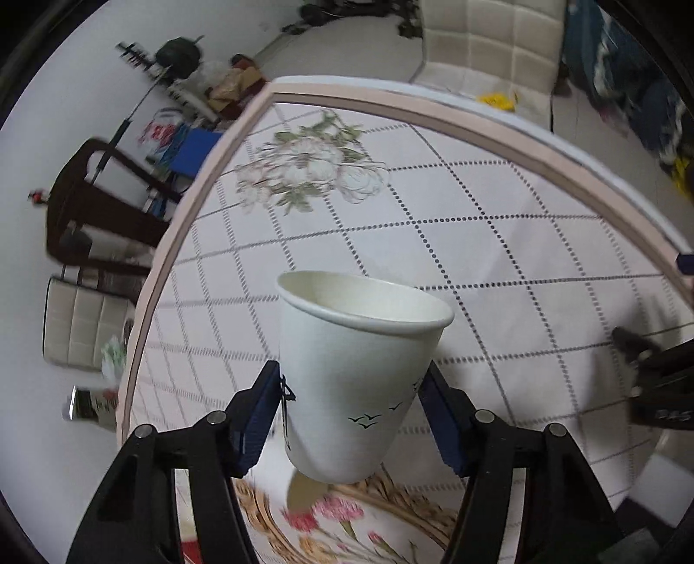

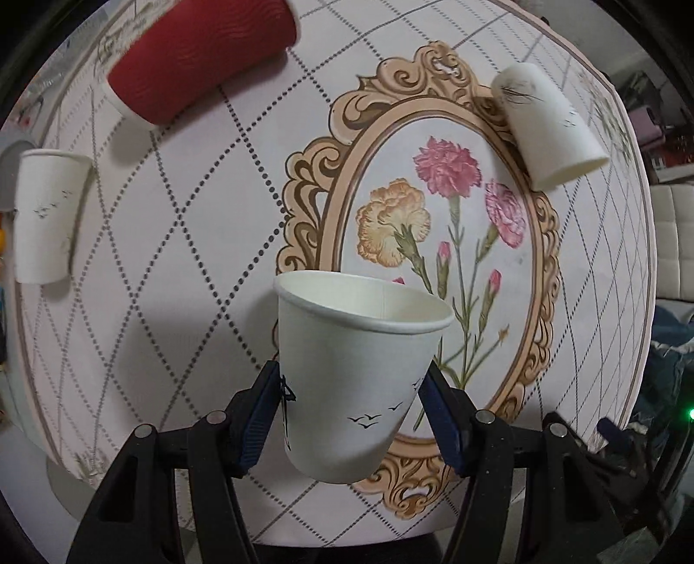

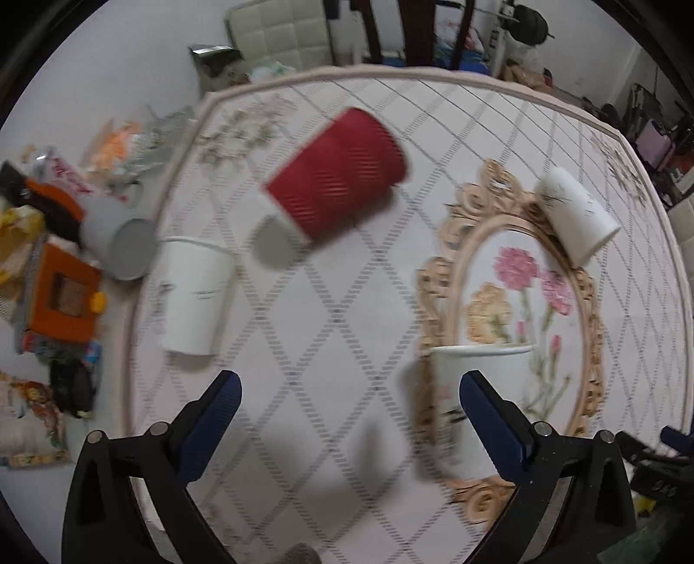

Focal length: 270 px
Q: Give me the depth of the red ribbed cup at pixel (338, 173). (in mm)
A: 179 mm.
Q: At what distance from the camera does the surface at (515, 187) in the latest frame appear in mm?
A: 231 mm.
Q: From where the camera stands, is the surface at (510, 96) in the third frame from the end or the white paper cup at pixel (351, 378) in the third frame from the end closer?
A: The white paper cup at pixel (351, 378) in the third frame from the end.
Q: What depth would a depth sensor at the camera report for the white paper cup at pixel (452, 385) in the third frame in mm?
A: 137 mm.
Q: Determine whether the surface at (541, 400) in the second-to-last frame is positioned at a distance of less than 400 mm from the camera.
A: Yes.
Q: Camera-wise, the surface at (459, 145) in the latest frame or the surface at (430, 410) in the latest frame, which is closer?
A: The surface at (430, 410) in the latest frame.
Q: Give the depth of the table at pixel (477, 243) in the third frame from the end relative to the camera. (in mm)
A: 194 mm.
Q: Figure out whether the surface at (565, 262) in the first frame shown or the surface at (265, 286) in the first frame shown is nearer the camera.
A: The surface at (565, 262) in the first frame shown.
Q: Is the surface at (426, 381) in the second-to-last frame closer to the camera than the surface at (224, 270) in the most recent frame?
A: Yes.
